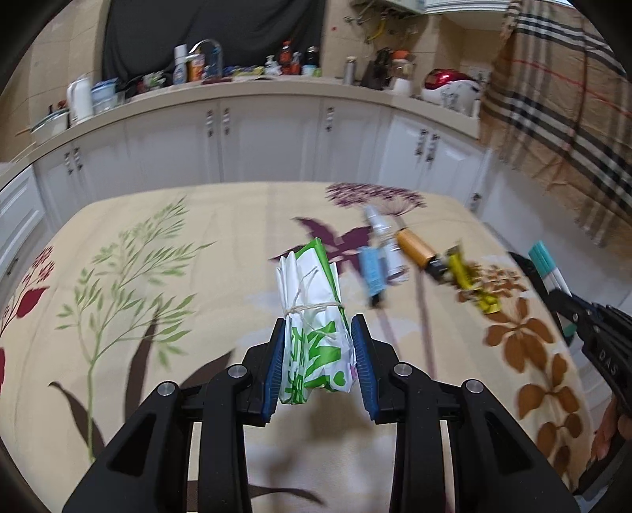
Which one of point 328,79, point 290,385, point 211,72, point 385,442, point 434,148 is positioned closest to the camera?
point 290,385

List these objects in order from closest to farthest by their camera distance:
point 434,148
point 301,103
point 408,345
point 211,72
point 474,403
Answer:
point 474,403
point 408,345
point 434,148
point 301,103
point 211,72

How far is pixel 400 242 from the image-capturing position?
0.846 ft

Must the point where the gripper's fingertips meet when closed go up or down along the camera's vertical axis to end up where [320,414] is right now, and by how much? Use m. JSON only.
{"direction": "down", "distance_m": 0.061}

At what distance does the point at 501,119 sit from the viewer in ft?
1.39

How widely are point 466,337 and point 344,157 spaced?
1.06 meters

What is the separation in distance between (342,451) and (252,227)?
9.40 inches

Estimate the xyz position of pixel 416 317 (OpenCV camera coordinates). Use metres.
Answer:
(0.085, 0.046, 0.199)

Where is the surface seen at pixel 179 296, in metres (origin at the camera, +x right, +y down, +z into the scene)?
(-0.123, 0.029, 0.188)

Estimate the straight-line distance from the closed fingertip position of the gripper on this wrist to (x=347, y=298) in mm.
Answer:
81

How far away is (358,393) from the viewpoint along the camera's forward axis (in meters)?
0.15

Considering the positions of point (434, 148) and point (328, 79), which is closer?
point (434, 148)

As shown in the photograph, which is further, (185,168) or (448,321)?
(185,168)

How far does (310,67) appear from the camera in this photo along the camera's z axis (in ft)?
3.77

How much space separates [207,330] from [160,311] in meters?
0.05

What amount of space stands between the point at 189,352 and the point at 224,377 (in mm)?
108

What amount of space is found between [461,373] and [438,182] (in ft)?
2.68

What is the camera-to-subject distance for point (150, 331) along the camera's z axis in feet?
0.52

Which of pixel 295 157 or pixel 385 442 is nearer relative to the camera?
pixel 385 442

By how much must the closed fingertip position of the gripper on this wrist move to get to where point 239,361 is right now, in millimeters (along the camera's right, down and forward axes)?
(-56, 34, 24)

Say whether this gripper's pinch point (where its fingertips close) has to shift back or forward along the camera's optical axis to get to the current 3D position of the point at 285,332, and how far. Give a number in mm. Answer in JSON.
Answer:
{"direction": "back", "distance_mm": 26}

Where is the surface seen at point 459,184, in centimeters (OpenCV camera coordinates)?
(47.7, -27.3, 69.6)

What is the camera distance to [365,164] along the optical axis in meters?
1.13

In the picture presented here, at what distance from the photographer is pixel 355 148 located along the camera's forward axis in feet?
3.46

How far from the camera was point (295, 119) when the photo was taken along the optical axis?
88.9cm

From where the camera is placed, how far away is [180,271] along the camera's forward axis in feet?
0.69

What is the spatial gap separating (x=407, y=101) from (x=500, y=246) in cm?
84.3
